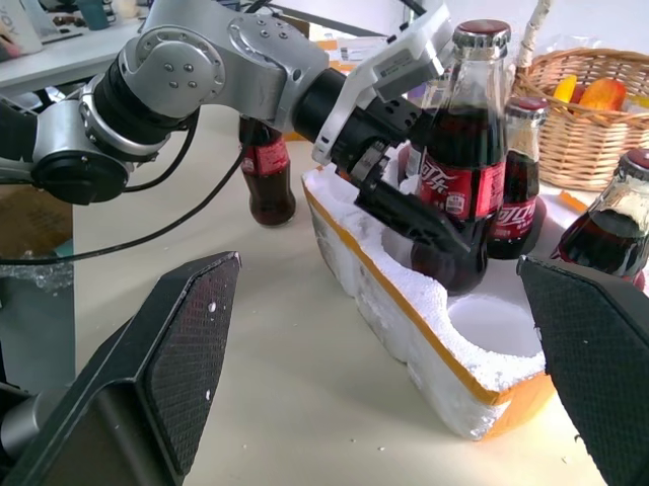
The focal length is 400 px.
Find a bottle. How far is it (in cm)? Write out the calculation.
Position in the image: (462, 167)
Opposite edges: (448, 292), (482, 20)
Span in pixels = sqrt((482 - 448)^2 + (292 - 20)^2) = 274 px
Physical span ≈ 17.6 cm
Depth = focal length * physical span / span in pixels = 400 * 17.6 / 274 = 25.7 cm
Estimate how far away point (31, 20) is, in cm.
126.8
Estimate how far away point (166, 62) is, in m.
0.225
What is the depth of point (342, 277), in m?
0.368
